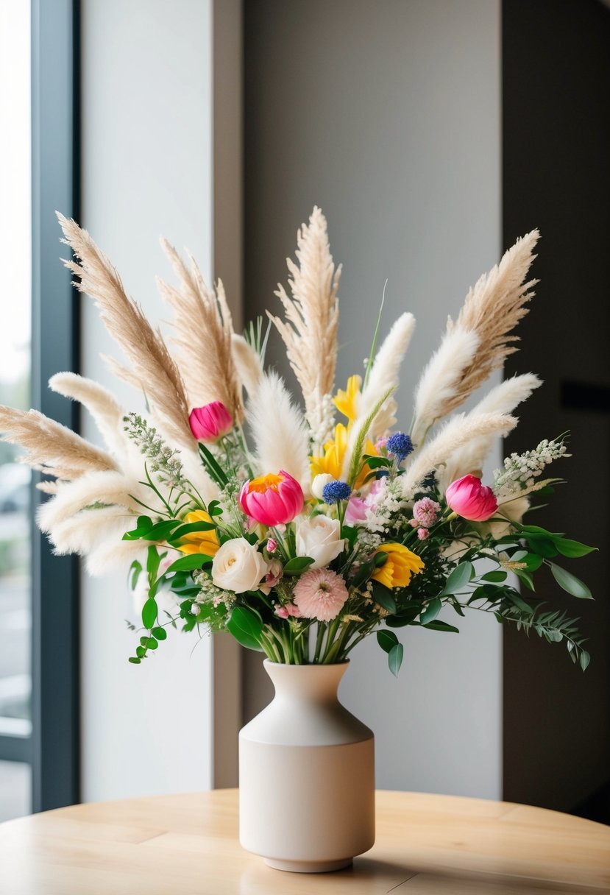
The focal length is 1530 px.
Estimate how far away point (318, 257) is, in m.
1.608
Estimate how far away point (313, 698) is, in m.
1.521
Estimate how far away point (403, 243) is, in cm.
206.2
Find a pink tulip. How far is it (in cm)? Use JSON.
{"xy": [272, 498], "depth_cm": 142.6}
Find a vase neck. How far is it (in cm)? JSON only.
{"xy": [306, 681], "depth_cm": 151.6}
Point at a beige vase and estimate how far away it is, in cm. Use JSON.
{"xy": [306, 774], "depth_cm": 148.9}
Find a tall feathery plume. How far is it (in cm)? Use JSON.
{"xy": [312, 323], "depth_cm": 161.4}
